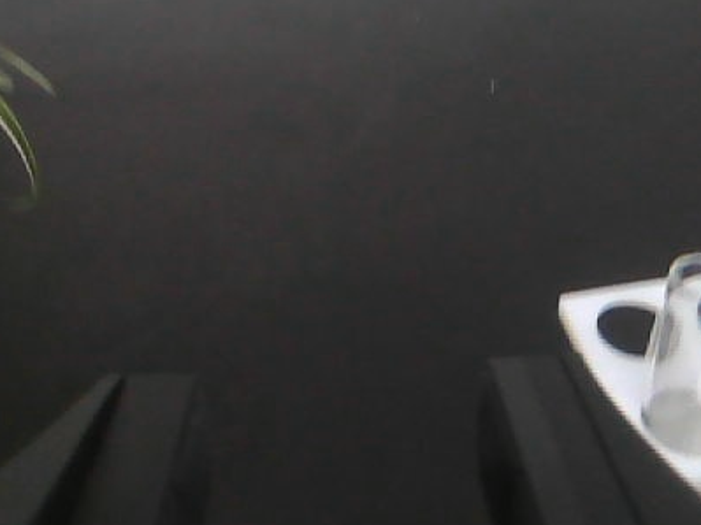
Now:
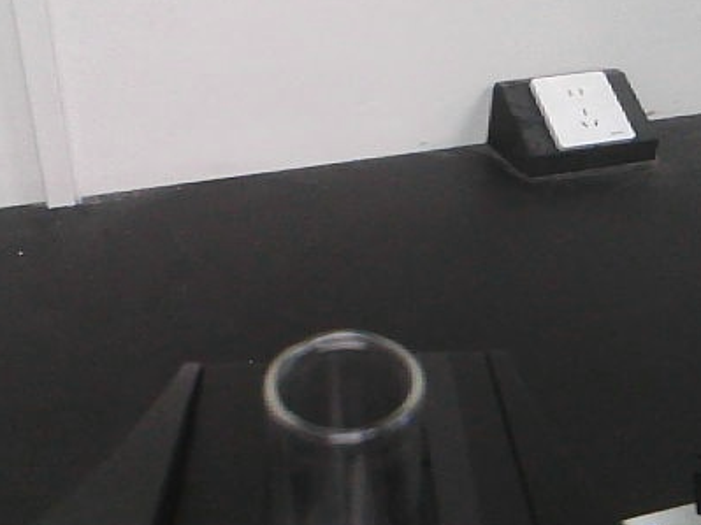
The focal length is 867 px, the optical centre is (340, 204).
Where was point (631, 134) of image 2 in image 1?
out of view
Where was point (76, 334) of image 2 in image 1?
[307, 56]
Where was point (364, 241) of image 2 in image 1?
out of view
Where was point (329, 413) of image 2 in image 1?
on the gripper
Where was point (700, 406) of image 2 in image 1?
out of view
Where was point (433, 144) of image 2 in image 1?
out of view
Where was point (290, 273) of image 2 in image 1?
[534, 6]
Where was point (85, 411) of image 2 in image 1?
[321, 127]
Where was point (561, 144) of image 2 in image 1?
out of view
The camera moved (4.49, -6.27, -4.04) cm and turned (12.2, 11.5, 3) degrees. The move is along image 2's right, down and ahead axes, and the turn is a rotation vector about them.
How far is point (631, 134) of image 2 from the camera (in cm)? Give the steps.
Same point in image 1: out of view, so can't triangulate
Depth by eye ≈ 86.2 cm
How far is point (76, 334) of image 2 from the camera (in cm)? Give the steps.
Same point in image 1: (307, 56)
Lens distortion: small
Corrected for the turn = (307, 56) rotated by (-12.2, -11.5, -3) degrees = (127, 248)
Parallax in y = 248 − 334 = -86 px
Pixels from centre = 248 − 204 = 44 px
Depth = (focal length × move down − pixels from centre × move ahead) ÷ parallax = (867 × (-6.27) − 44 × (-4.04)) ÷ (-86) = (-5436.09 − (-177.76)) ÷ (-86) = -5258.33 ÷ (-86) = 61.1 cm
